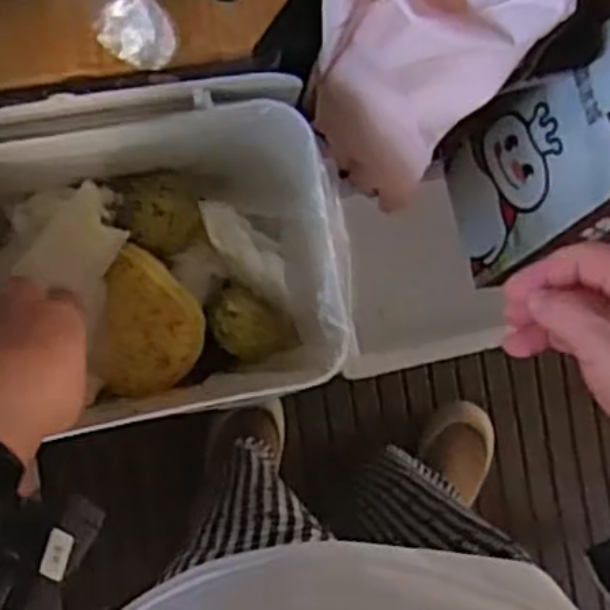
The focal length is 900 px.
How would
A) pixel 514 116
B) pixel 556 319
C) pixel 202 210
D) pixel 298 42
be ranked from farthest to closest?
pixel 514 116 → pixel 202 210 → pixel 298 42 → pixel 556 319

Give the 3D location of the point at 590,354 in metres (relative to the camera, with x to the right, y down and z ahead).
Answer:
(0.126, 0.022, 0.398)

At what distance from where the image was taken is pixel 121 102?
0.518m

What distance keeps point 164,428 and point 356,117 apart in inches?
28.94

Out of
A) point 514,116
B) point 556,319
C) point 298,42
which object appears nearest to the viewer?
point 556,319

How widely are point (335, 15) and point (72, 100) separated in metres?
0.154

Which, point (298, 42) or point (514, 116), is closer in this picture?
point (298, 42)

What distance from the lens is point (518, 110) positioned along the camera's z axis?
29.24 inches

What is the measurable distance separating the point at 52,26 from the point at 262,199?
21.6cm

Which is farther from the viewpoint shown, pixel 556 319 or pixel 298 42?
pixel 298 42

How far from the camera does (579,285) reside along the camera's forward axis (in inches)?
16.98

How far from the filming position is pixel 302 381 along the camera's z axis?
538 mm

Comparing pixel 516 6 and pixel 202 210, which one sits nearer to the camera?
pixel 516 6

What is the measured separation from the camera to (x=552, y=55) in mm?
670

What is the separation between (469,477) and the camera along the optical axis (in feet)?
3.979

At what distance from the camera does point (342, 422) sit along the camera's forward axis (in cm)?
123.5

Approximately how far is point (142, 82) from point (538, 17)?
0.218m

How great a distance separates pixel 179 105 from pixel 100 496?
31.42 inches

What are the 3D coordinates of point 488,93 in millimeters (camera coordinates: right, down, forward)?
(105, -121, 521)

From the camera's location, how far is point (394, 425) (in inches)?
48.70

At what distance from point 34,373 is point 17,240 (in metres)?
0.205

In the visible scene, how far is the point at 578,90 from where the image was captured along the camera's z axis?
685 mm

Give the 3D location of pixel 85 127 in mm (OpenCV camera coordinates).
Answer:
(-128, -103, 528)
